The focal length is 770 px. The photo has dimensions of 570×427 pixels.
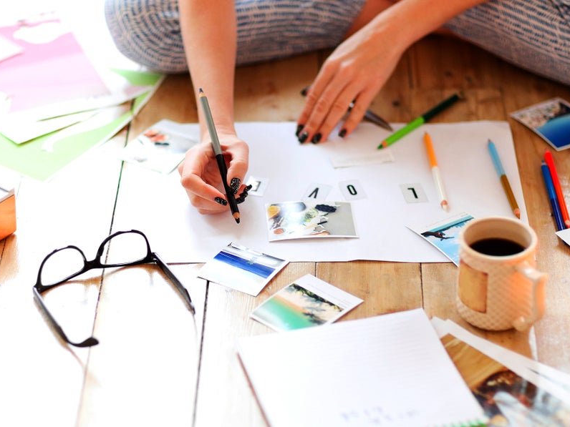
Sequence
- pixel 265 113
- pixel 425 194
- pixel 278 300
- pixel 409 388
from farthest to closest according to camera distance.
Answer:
pixel 265 113
pixel 425 194
pixel 278 300
pixel 409 388

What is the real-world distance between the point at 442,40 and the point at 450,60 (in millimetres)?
101

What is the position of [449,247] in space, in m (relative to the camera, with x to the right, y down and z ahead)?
(0.27, 0.06, 1.28)

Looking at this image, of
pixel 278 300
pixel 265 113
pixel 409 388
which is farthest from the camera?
pixel 265 113

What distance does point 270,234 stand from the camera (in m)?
1.32

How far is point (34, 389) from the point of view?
106 centimetres

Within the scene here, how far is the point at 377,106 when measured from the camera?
168 centimetres

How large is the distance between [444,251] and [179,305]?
1.45 feet

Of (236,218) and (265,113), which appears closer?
(236,218)

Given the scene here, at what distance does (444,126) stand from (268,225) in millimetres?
489

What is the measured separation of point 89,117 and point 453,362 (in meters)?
0.99

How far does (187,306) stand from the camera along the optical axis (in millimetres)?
1187

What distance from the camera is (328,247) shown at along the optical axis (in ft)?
4.24

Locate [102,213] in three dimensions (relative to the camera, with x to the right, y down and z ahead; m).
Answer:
(-0.34, 0.00, 1.40)

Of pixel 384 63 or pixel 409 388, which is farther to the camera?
pixel 384 63

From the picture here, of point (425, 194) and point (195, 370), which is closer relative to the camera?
point (195, 370)

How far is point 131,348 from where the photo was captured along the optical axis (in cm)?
112

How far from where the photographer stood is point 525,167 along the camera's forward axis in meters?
1.48

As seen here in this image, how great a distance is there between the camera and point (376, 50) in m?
1.53

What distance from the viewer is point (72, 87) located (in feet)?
5.77

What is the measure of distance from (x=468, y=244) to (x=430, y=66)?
2.89 feet

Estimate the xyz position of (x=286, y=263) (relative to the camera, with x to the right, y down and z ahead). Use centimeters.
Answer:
(0, 8, 126)

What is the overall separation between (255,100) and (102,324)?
73cm
